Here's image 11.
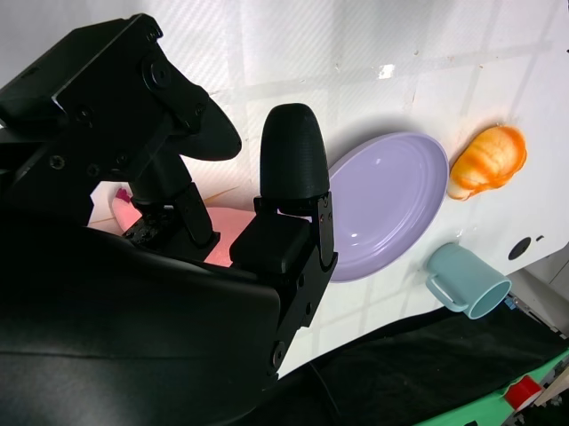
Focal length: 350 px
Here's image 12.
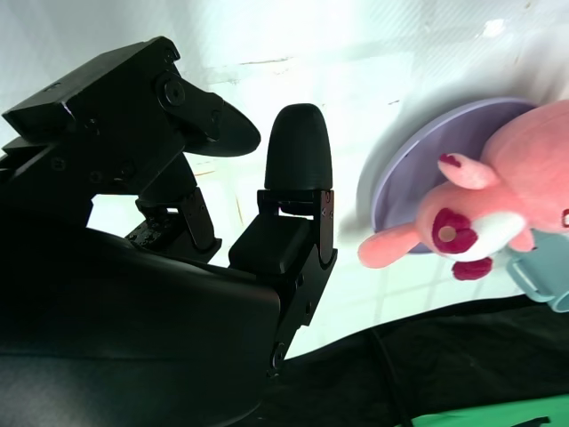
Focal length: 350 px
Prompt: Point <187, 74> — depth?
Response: 26 centimeters

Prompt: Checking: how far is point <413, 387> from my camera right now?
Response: 78 centimeters

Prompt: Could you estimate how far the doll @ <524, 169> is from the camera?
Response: 26 centimeters

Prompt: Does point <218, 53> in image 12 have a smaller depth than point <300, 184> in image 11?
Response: No

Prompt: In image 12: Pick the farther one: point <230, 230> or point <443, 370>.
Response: Point <443, 370>

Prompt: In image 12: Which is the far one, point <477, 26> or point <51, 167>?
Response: Point <477, 26>

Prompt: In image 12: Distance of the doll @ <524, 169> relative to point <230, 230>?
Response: 27 centimeters

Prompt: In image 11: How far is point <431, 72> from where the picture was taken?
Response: 34 centimeters

